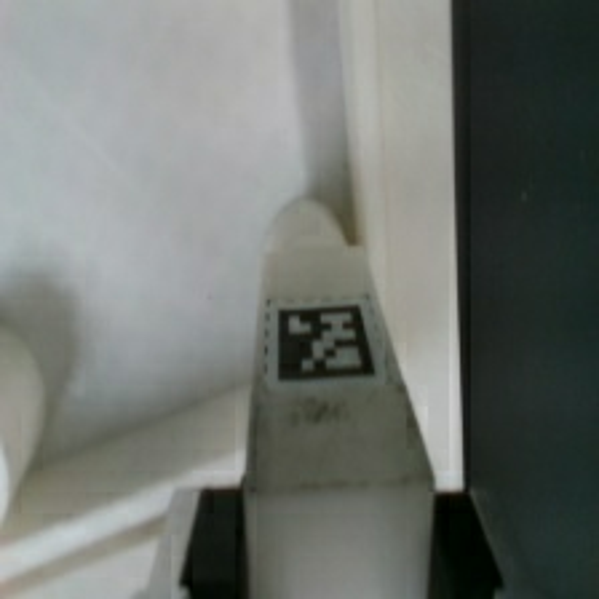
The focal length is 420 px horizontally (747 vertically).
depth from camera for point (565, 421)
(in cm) Point (565, 421) sits 18.2 cm from the camera.
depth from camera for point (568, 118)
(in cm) Point (568, 118) sits 15.6 cm from the camera.
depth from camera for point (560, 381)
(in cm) Point (560, 381) sits 17.8 cm from the camera.
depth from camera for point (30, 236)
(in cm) Point (30, 236) sits 14.5 cm from the camera.
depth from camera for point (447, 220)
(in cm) Point (447, 220) sits 12.8 cm from the camera.
